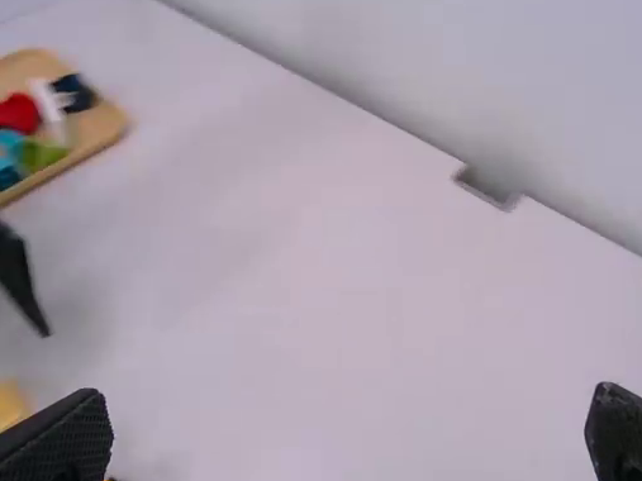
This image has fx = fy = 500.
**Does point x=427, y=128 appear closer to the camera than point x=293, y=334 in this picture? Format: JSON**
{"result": false}

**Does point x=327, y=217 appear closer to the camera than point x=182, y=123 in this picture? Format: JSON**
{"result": true}

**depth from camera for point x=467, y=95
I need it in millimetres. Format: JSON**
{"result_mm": 475}

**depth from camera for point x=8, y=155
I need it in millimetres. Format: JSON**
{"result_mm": 532}

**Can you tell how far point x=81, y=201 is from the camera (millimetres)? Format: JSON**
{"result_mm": 508}

